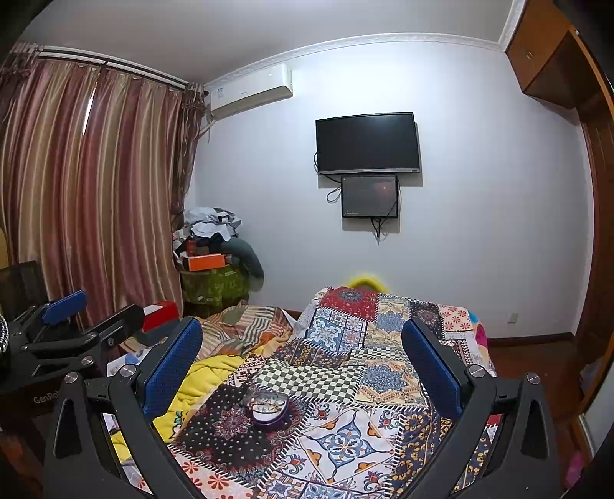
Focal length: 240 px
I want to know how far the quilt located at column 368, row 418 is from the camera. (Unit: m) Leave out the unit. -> 0.37
